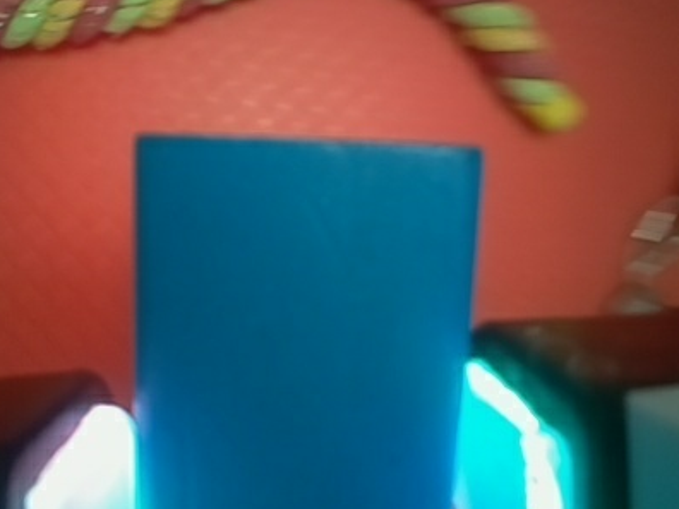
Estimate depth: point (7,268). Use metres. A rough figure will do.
About 0.17 metres.
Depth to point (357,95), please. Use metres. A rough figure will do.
About 0.19 metres.
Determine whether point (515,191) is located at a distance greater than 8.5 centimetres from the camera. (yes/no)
Yes.
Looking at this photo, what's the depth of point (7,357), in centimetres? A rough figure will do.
About 17 centimetres.
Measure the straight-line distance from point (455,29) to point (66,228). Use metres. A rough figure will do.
About 0.14 metres.
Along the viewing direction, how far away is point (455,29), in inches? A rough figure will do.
About 7 inches.
